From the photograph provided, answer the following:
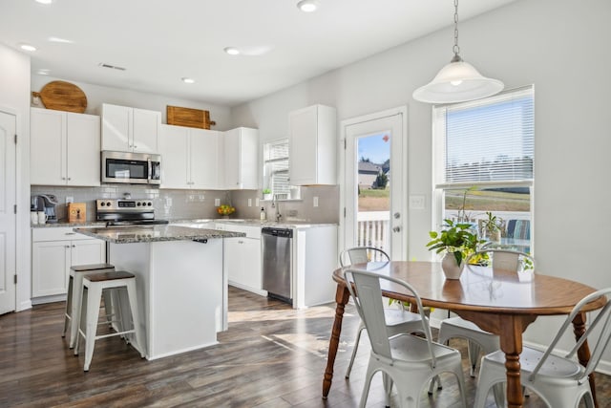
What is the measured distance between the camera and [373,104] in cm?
433

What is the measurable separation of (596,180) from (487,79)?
4.19ft

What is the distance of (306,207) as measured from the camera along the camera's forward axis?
5.27 metres

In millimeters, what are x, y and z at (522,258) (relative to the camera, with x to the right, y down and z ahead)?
(1674, 419, 3199)

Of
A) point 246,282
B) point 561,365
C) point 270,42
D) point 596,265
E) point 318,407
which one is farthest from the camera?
point 246,282

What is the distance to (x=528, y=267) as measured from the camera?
311cm

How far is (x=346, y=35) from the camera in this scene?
384 cm

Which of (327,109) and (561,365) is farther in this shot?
(327,109)

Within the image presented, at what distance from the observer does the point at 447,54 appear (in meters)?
3.66

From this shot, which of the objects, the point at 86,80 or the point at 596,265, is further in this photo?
the point at 86,80

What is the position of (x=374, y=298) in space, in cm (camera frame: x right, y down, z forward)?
(31, 42, 185)

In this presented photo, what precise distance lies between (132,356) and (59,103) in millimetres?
3668

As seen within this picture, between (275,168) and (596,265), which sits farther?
(275,168)

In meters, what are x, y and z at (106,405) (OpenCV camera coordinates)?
(-1.08, 1.09, 2.25)

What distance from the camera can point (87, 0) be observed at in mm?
3217

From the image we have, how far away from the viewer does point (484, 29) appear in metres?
3.38

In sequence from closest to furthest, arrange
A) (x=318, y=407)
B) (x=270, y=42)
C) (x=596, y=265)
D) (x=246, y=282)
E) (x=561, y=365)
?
(x=561, y=365)
(x=318, y=407)
(x=596, y=265)
(x=270, y=42)
(x=246, y=282)

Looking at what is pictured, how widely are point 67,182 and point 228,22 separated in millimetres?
2910

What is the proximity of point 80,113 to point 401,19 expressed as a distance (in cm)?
411

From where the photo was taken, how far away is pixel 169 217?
20.2ft

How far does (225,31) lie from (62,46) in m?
1.75

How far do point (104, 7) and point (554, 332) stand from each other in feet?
13.9

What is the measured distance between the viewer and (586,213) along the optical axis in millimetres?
2805
